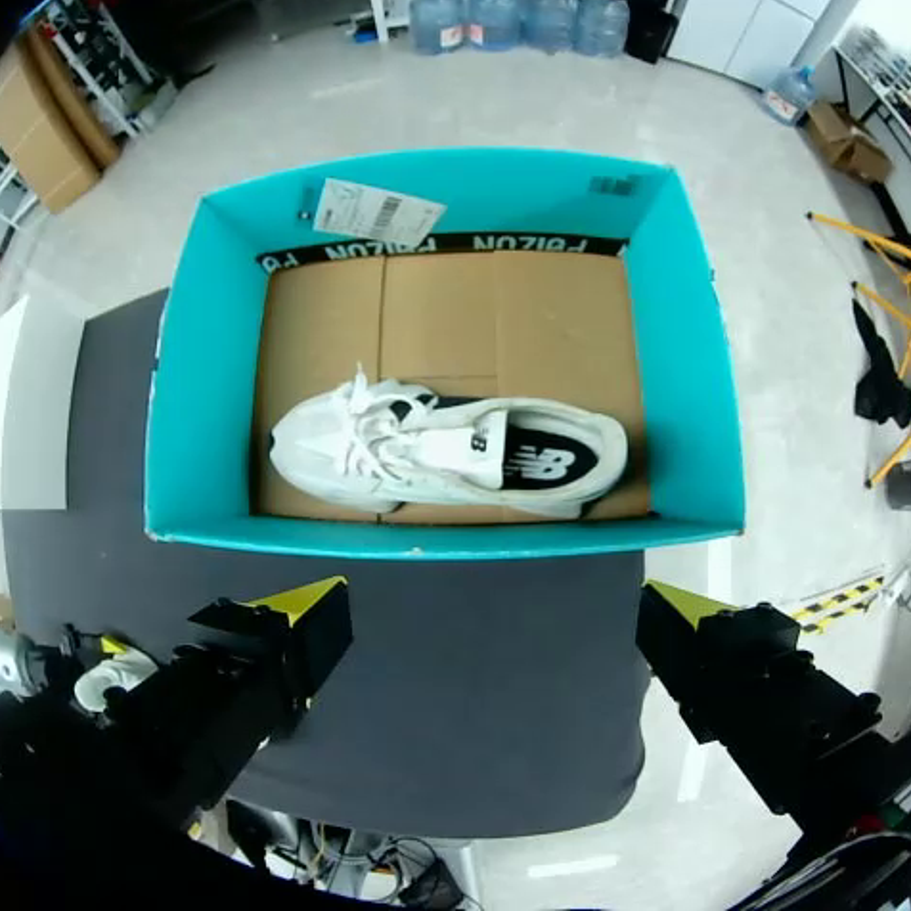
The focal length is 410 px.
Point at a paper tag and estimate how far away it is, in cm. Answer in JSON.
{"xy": [360, 211], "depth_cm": 30.5}
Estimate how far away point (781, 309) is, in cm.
124.7
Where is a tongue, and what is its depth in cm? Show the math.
Position in the image: (469, 450)
Edges: (417, 443), (503, 450)
Span in the image = √((503 - 417)² + (450 - 443)²) = 86 px
Real span ≈ 5.9 cm
Distance from the camera = focal length · real span / span in the image = 410 · 5.9 / 86 = 28.1 cm
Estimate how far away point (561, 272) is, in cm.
38.8
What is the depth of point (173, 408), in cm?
23.6
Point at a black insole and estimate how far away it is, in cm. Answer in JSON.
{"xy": [542, 460], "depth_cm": 32.1}
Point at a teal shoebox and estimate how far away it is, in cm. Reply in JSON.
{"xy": [504, 198], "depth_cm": 30.3}
